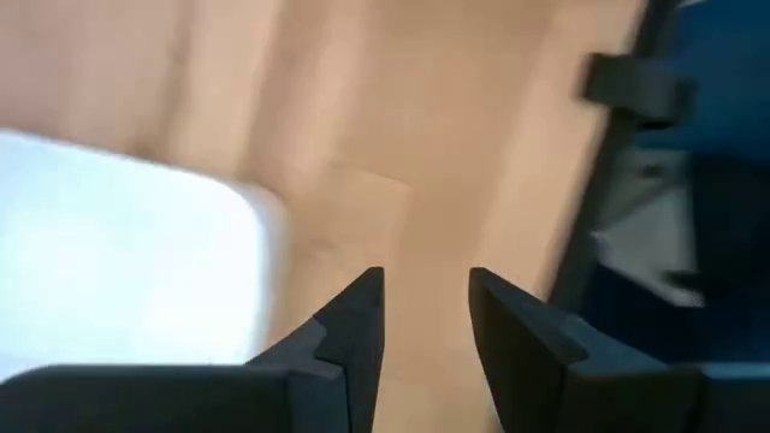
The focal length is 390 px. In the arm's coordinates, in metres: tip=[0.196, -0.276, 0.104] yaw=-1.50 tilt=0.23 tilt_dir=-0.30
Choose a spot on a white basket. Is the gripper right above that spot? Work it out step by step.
White basket: pixel (126, 265)
Spot straight below the gripper: (388, 224)
Offset right in the image ≈ -0.151 m
Offset up in the image ≈ -0.021 m
Image right, in the arm's axes = (cos(yaw), sin(yaw)) = (cos(-1.50), sin(-1.50)) = (0.071, -0.997)
Image up, in the arm's axes = (-sin(yaw), cos(yaw)) = (0.997, 0.071)
Move = offset right · image right + offset up · image up = -0.151 · (0.071, -0.997) + (-0.021) · (0.997, 0.071) = (-0.032, 0.149) m
Target = tip + move = (0.196, -0.276) + (-0.032, 0.149) = (0.164, -0.127) m
Length of the move = √((-0.032)² + 0.149²) = 0.152 m
Lined up (within 0.02 m)? 0.152 ≥ 0.02, so no
